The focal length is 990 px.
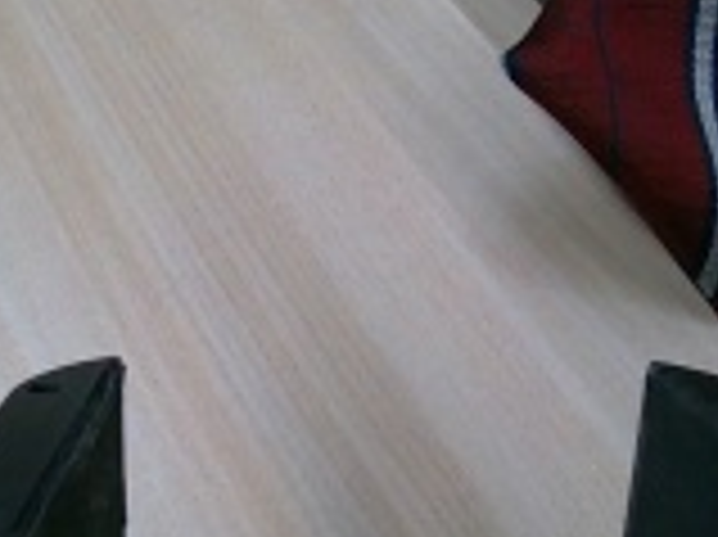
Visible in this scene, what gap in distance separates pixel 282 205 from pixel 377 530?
65mm

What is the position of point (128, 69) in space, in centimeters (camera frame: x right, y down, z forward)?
(-4.8, -4.1, 20.6)

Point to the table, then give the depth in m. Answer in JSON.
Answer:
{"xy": [345, 263], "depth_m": 0.185}

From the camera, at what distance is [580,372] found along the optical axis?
175 millimetres

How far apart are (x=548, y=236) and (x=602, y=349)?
0.92 inches

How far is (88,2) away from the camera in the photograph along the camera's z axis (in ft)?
0.70

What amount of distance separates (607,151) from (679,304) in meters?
0.03

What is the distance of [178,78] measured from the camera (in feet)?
0.67

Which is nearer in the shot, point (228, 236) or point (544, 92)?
point (544, 92)

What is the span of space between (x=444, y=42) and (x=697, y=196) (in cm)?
6.2

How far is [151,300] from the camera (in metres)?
0.19

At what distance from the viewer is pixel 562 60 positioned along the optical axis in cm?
16.0

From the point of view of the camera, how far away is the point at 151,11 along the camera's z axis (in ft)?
0.69

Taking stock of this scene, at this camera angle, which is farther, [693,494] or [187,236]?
[187,236]

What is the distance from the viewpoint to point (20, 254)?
0.628ft

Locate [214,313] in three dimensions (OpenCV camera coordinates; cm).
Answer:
(-2.7, 0.9, 18.4)

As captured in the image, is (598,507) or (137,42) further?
(137,42)

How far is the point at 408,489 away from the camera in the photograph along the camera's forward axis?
0.17m
